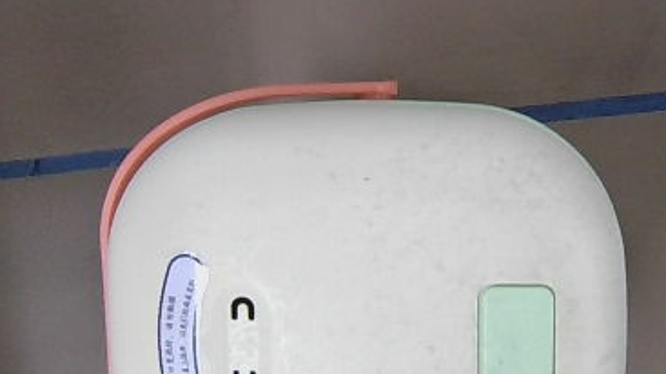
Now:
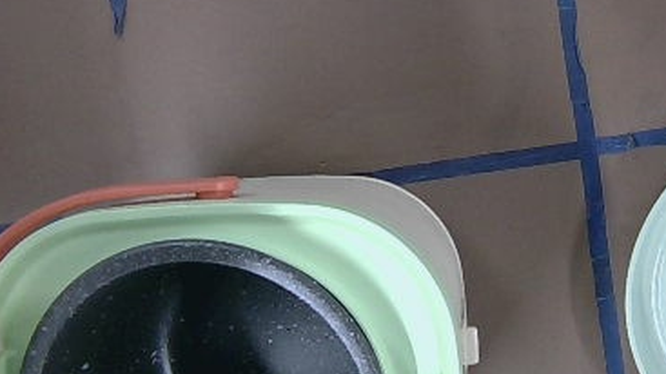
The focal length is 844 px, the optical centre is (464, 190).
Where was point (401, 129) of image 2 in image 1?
[524, 69]
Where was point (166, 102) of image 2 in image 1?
[286, 32]
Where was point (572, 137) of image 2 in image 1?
out of view
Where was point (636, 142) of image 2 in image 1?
out of view
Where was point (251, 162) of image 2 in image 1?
hidden
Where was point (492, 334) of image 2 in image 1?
hidden
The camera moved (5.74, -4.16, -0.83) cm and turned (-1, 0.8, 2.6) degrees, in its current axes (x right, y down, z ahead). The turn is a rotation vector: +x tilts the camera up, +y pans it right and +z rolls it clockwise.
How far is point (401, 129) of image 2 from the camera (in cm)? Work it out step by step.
Same point in image 1: (524, 69)
Lens distortion: small
Corrected for the turn = (524, 69) rotated by (1, -0.8, -2.6) degrees = (506, 52)
Shift in x = 506 - 401 = 105 px
Pixels from centre = 506 - 464 = 42 px
Depth = (focal length * move right - pixels from centre * move ahead) / shift = (844 * 5.74 - 42 * (-0.83)) / 105 = (4844.56 - (-34.86)) / 105 = 4879.42 / 105 = 46.5 cm
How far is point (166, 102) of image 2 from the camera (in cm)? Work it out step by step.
Same point in image 1: (286, 32)
Lens distortion: small
Corrected for the turn = (286, 32) rotated by (1, -0.8, -2.6) degrees = (266, 25)
Shift in x = 266 - 166 = 100 px
Pixels from centre = 266 - 464 = -198 px
Depth = (focal length * move right - pixels from centre * move ahead) / shift = (844 * 5.74 - (-198) * (-0.83)) / 100 = (4844.56 - 164.34) / 100 = 4680.22 / 100 = 46.8 cm
